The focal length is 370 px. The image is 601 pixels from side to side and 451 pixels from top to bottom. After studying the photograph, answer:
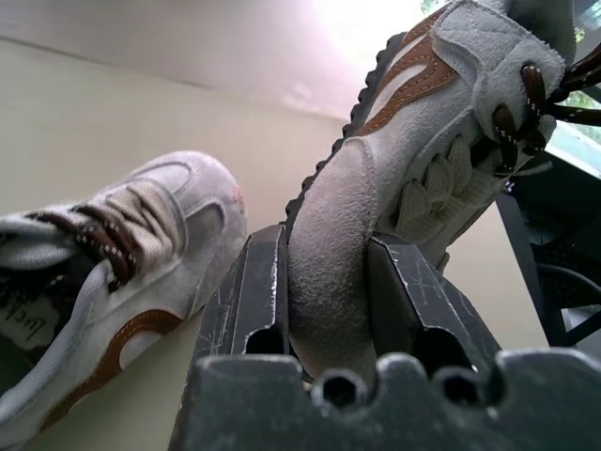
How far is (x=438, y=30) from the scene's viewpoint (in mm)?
109

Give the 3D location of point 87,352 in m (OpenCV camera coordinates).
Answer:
(-0.068, 0.042, 0.119)

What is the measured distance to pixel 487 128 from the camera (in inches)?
4.07

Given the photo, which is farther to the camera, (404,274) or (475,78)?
(475,78)

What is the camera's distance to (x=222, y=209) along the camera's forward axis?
18.4cm

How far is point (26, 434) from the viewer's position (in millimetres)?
110

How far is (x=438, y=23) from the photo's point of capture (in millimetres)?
111

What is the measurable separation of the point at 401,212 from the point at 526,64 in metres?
0.053

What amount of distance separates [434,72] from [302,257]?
0.066 meters

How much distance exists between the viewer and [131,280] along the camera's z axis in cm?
13.8

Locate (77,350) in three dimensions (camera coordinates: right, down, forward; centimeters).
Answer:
(-6.8, 3.9, 11.4)

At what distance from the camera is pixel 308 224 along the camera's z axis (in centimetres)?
9.4

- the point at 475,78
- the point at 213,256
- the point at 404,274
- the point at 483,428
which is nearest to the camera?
the point at 483,428

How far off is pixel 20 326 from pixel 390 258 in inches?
4.64

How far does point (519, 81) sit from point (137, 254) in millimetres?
138

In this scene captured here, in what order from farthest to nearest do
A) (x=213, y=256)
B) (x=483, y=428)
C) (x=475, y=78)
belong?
(x=213, y=256) → (x=475, y=78) → (x=483, y=428)

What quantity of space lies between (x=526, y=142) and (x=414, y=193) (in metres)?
0.038

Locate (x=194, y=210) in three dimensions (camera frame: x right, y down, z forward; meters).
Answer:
(-0.047, -0.007, 0.173)

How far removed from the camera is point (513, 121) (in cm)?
10.3

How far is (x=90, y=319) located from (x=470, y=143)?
0.128 metres

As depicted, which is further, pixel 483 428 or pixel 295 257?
pixel 295 257

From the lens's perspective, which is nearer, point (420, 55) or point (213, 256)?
point (420, 55)

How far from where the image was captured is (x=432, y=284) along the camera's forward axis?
71 mm
